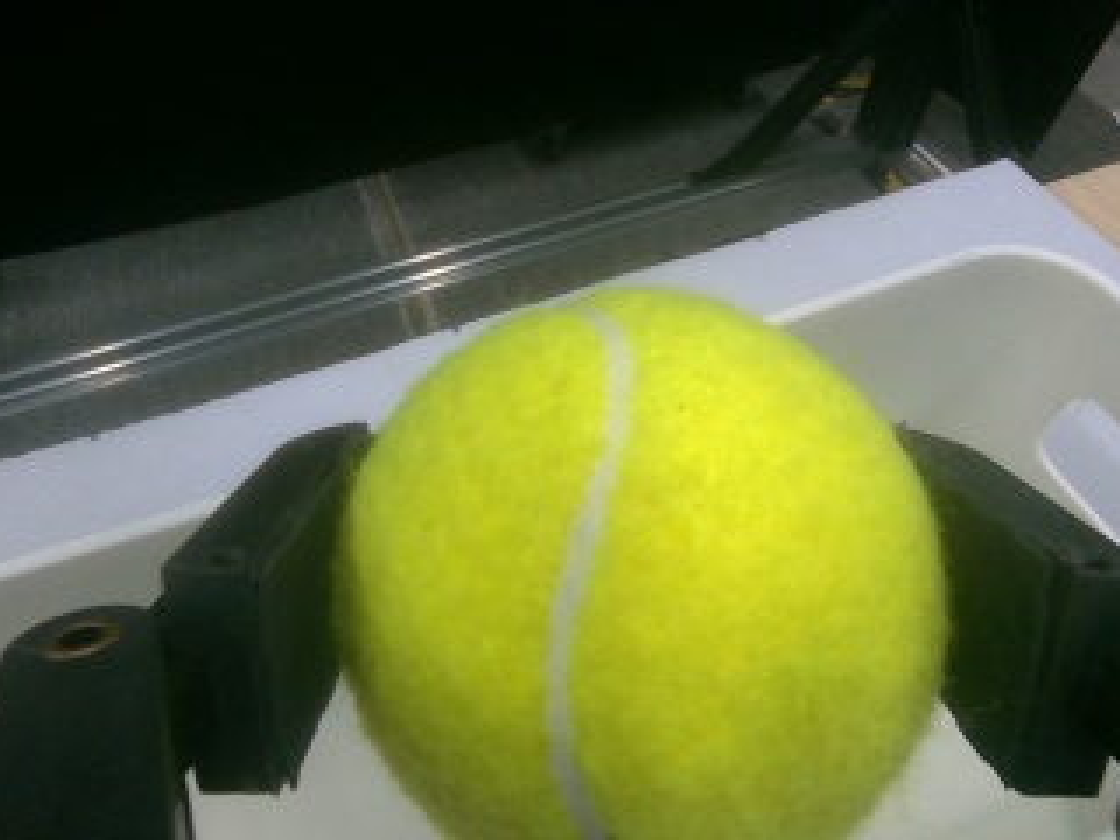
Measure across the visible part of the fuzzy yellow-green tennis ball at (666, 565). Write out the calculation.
Physical size ~ 6.1 cm
Edge pixels: (341, 565), (939, 565)
Apparent size = 939 - 341 = 598 px
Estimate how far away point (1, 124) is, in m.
0.874
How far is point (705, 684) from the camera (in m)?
0.064
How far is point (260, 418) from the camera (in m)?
0.244
